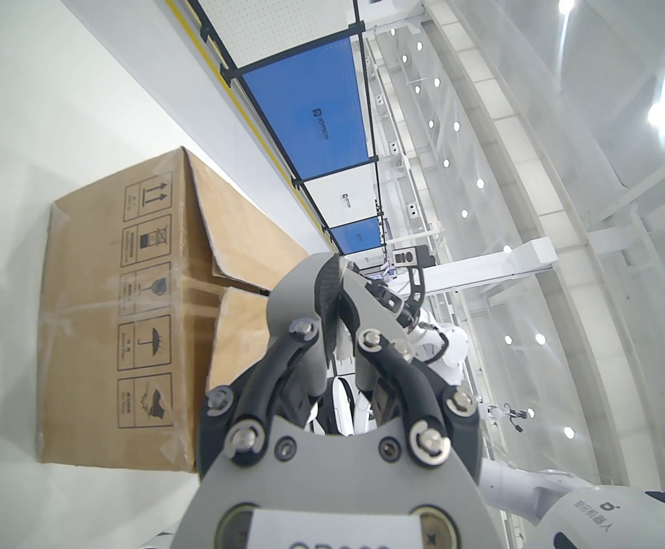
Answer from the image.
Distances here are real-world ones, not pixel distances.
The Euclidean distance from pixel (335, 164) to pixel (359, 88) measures 0.9 m.
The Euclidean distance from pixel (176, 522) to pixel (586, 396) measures 6.2 m.
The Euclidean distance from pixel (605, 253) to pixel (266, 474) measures 5.7 m.
